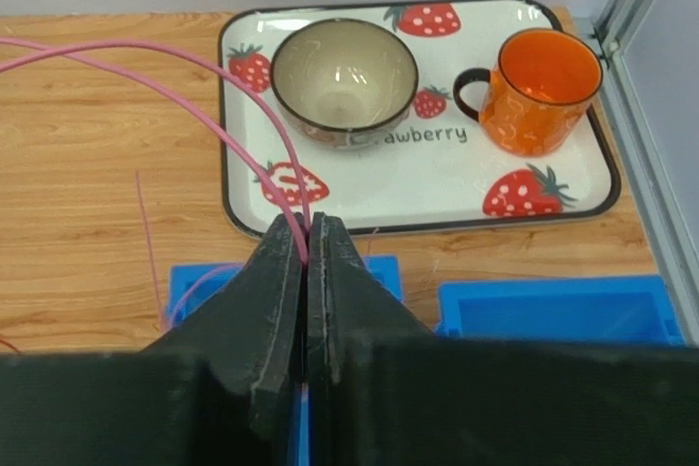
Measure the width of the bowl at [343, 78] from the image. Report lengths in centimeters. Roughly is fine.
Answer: Best guess: 13 centimeters.
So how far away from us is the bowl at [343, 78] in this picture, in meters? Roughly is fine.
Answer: Somewhere near 0.64 meters.
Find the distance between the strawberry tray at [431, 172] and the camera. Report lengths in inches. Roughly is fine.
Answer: Estimated at 25 inches.
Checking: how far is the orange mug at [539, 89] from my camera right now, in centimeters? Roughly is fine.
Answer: Estimated at 62 centimeters.
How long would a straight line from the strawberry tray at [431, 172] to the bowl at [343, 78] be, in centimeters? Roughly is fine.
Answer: That's roughly 12 centimeters.
